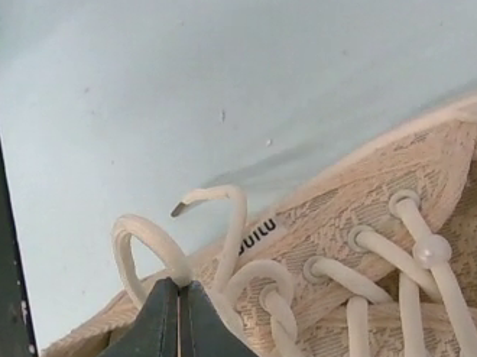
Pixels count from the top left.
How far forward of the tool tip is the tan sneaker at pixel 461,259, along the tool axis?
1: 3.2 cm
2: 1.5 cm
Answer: 2
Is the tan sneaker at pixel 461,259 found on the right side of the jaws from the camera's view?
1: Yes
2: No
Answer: 1
